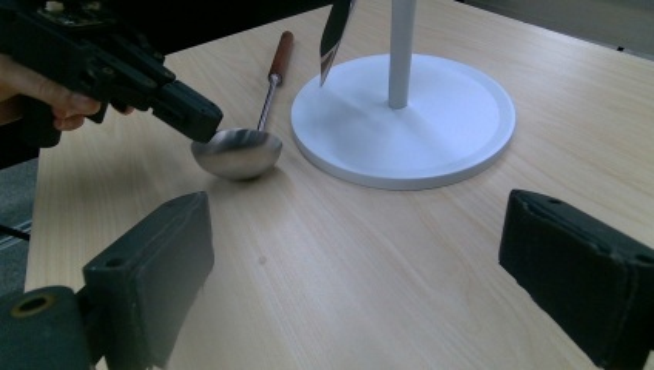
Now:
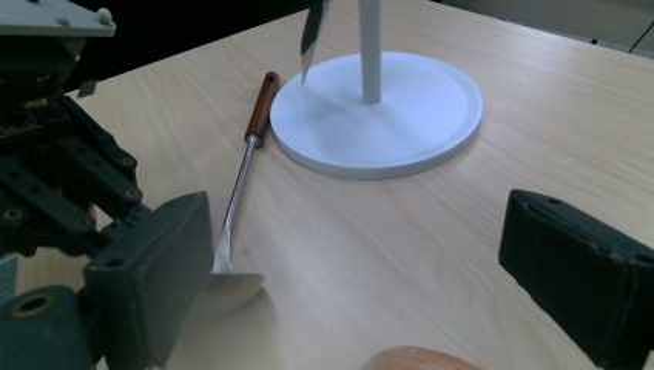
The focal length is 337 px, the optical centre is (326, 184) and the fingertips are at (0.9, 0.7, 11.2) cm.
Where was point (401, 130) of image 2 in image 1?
[428, 139]
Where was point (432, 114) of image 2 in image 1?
[461, 124]
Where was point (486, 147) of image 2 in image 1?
[519, 161]
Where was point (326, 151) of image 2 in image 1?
[348, 158]
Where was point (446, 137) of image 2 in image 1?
[476, 150]
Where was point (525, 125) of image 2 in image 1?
[560, 140]
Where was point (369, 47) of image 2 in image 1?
[399, 47]
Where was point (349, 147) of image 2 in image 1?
[373, 155]
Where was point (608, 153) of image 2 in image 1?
[649, 174]
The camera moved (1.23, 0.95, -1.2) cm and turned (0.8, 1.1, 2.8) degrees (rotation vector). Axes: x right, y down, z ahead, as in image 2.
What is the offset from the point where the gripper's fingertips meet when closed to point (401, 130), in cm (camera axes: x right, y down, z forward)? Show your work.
In image 1: (428, 139)
Lens distortion: small
Corrected for the turn = (428, 139) rotated by (-0.8, -1.1, -2.8) degrees = (419, 139)
Shift in x = 419 - 401 = 18 px
Pixels from centre = 419 - 326 = 93 px
Depth = (focal length · move right - pixels from centre · move ahead) / shift = (337 · 1.23 - 93 · (-1.2)) / 18 = (414.51 - (-111.6)) / 18 = 526.11 / 18 = 29.2 cm
Right of the camera = (x - centre x) · depth / focal length = (401 - 326) · 29.2 / 337 = 6.5 cm
Down from the camera = (y - centre y) · depth / focal length = (130 - 184) · 29.2 / 337 = -4.7 cm
From the fingertips = (right, down, depth) - fingertips = (6.5, -4.7, 29.2) - (0.9, 0.7, 11.2) = (5.6, -5.4, 18.0) cm
Between the fingers? no
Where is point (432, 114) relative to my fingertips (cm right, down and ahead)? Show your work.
In image 1: (461, 124)
Lens distortion: small
Corrected for the turn = (461, 124) rotated by (-0.8, -1.1, -2.8) degrees = (450, 123)
Shift in x = 450 - 432 = 18 px
Pixels from centre = 450 - 326 = 124 px
Depth = (focal length · move right - pixels from centre · move ahead) / shift = (337 · 1.23 - 124 · (-1.2)) / 18 = (414.51 - (-148.8)) / 18 = 563.31 / 18 = 31.3 cm
Right of the camera = (x - centre x) · depth / focal length = (432 - 326) · 31.3 / 337 = 9.8 cm
Down from the camera = (y - centre y) · depth / focal length = (114 - 184) · 31.3 / 337 = -6.5 cm
From the fingertips = (right, down, depth) - fingertips = (9.8, -6.5, 31.3) - (0.9, 0.7, 11.2) = (8.9, -7.2, 20.1) cm
Between the fingers? no
